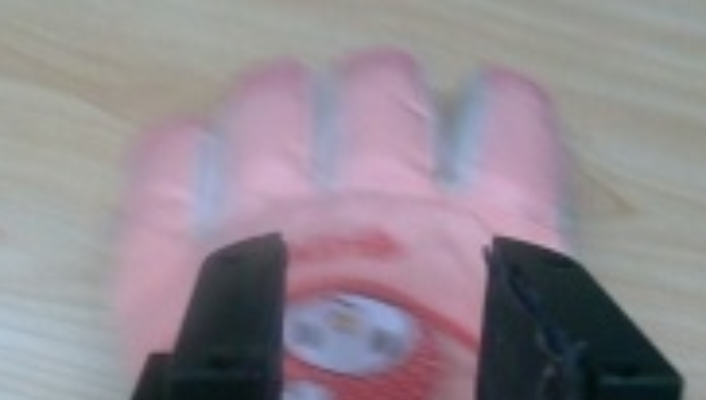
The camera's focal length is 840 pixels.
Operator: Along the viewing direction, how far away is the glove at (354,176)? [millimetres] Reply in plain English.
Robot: The camera sees the glove at (354,176) at a depth of 185 mm.
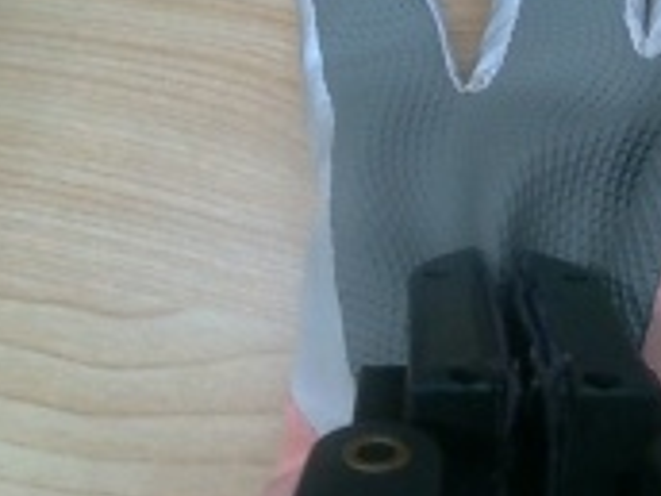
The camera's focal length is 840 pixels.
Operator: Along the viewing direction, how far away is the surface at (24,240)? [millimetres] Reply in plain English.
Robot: The camera sees the surface at (24,240) at a depth of 172 mm.
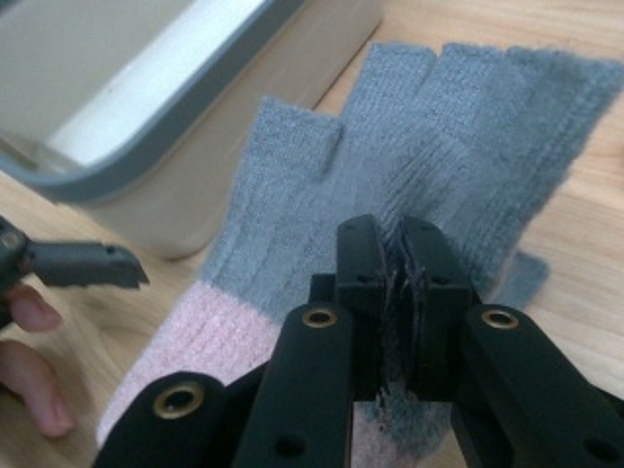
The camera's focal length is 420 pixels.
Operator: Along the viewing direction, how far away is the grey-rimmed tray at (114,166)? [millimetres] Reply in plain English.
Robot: The camera sees the grey-rimmed tray at (114,166) at a depth of 172 mm.
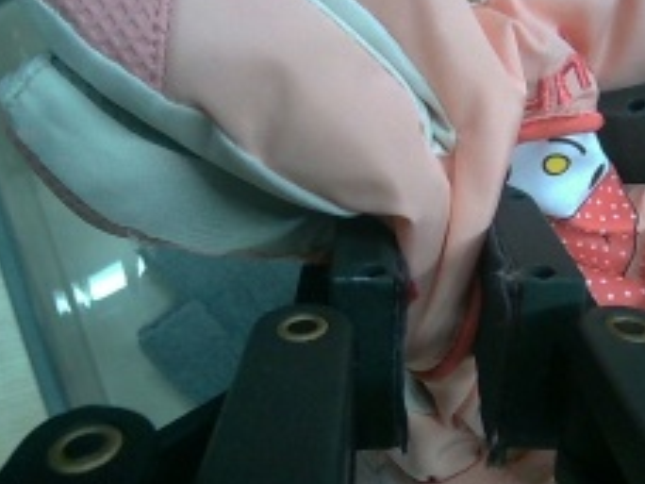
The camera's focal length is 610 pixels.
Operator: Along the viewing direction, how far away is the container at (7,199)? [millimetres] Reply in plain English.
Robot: The camera sees the container at (7,199) at a depth of 260 mm.
